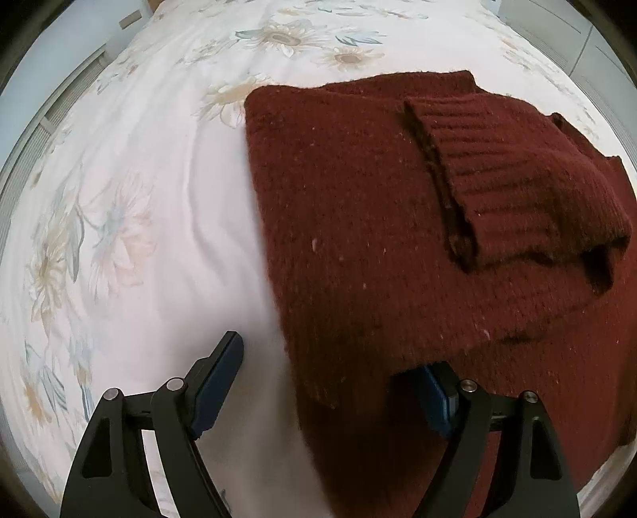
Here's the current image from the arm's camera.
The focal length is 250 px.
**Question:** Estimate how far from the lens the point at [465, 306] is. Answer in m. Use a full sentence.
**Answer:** The point at [465, 306] lies at roughly 0.086 m from the camera.

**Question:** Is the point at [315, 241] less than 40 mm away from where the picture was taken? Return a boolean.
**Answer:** False

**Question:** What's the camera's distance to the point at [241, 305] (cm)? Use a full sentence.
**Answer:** The z-distance from the camera to the point at [241, 305] is 11.5 cm.

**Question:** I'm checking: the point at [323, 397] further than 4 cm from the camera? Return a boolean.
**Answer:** True

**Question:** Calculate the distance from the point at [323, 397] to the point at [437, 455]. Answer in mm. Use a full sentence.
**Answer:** The distance from the point at [323, 397] to the point at [437, 455] is 66 mm.

